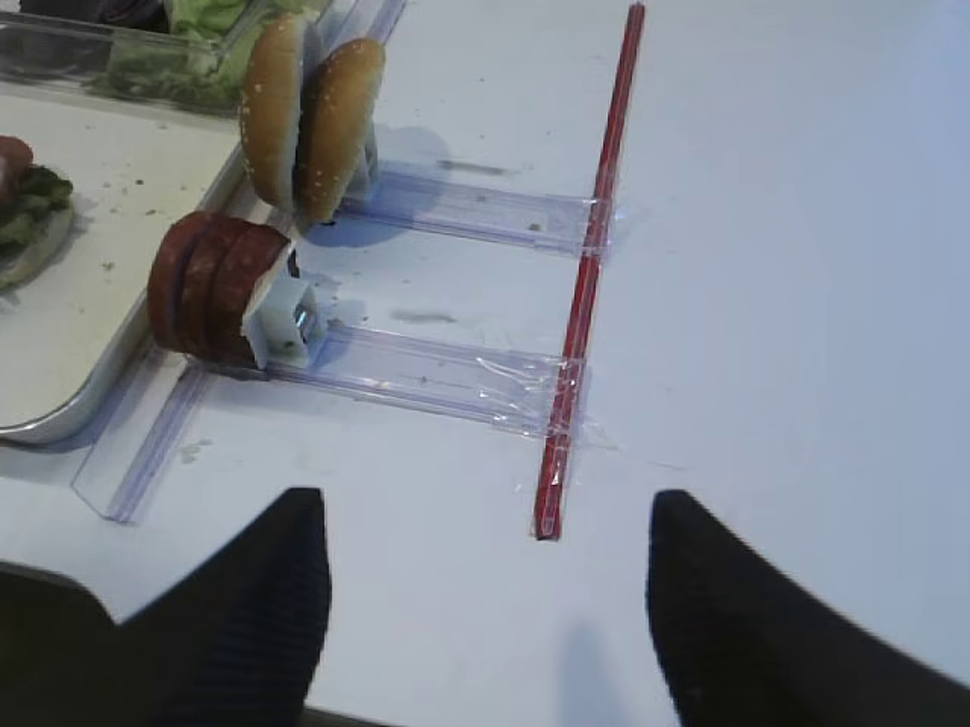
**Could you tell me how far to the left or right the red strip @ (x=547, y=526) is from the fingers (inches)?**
1.0 to the right

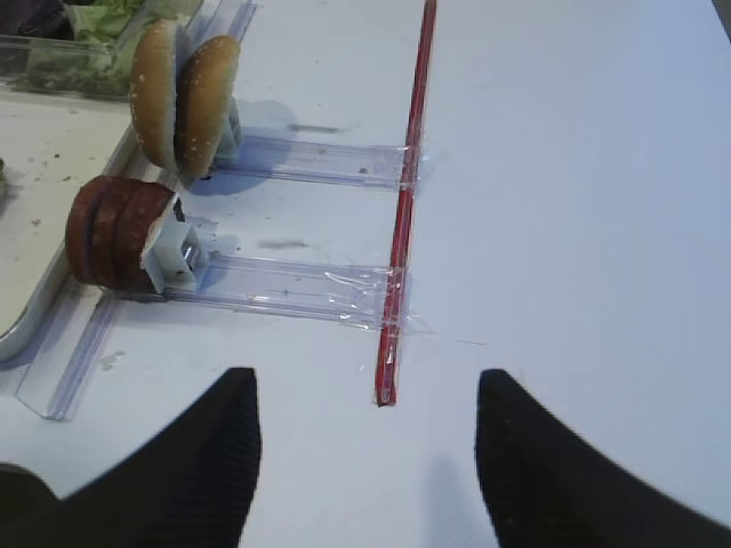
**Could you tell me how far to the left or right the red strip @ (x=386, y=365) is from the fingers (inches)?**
0.4 to the right

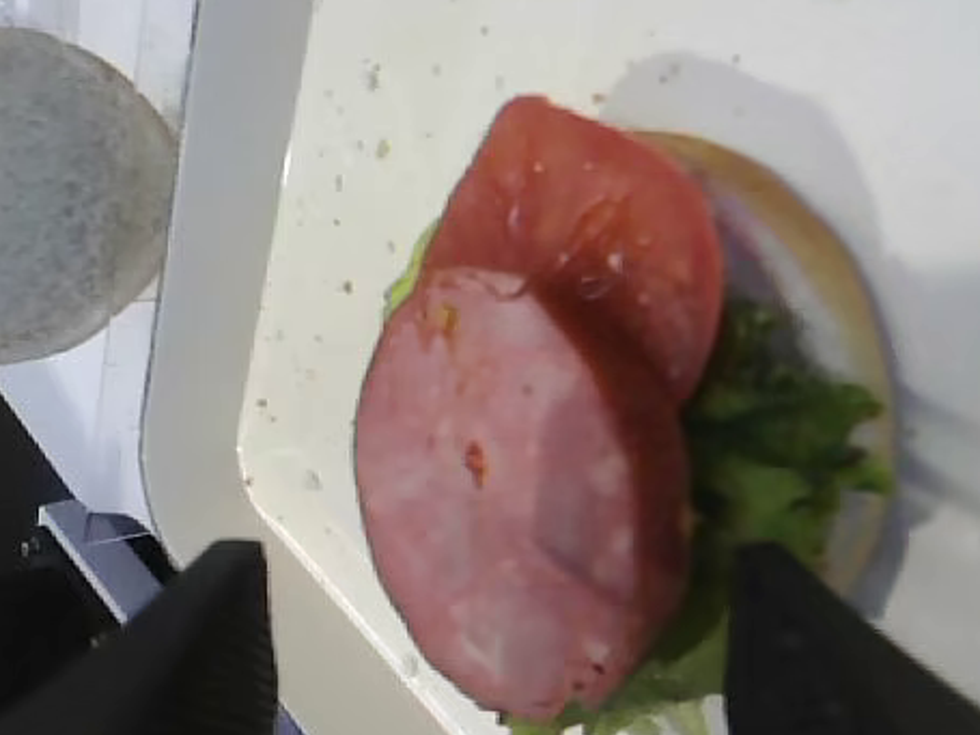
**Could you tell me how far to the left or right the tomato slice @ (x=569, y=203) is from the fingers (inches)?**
0.4 to the right

